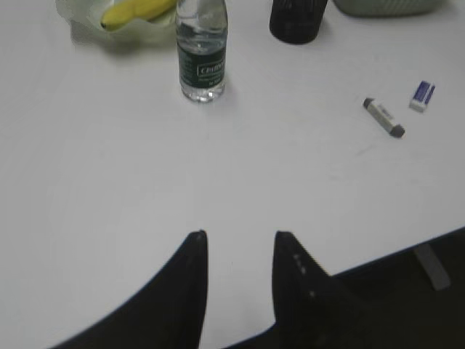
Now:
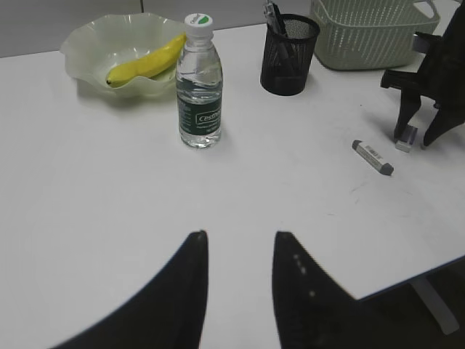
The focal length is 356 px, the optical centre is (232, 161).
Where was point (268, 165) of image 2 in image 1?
[273, 122]
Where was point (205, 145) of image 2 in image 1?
[207, 99]
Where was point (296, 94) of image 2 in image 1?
[308, 43]
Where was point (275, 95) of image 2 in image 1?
[284, 43]
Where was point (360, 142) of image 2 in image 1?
[371, 101]
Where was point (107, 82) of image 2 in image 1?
[102, 25]
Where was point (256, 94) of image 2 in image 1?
[264, 41]
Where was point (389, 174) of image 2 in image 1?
[400, 137]
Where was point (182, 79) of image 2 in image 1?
[183, 25]
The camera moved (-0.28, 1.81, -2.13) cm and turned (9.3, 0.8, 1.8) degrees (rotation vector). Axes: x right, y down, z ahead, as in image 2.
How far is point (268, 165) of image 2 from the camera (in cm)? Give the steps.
Same point in image 1: (273, 122)
Lens distortion: small
Corrected for the turn = (273, 122) rotated by (-9.3, -0.8, -1.8) degrees = (267, 179)
Shift in y = 179 - 165 = 14 px
Pixels from centre = 179 - 161 = 18 px
Depth = (focal length * move down - pixels from centre * move ahead) / shift = (356 * 1.81 - 18 * (-2.13)) / 14 = (644.36 - (-38.34)) / 14 = 682.7 / 14 = 48.8 cm
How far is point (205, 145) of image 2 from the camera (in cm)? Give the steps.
Same point in image 1: (207, 99)
Lens distortion: small
Corrected for the turn = (207, 99) rotated by (-9.3, -0.8, -1.8) degrees = (201, 158)
Shift in y = 158 - 145 = 13 px
Pixels from centre = 158 - 161 = -3 px
Depth = (focal length * move down - pixels from centre * move ahead) / shift = (356 * 1.81 - (-3) * (-2.13)) / 13 = (644.36 - 6.39) / 13 = 637.97 / 13 = 49.1 cm
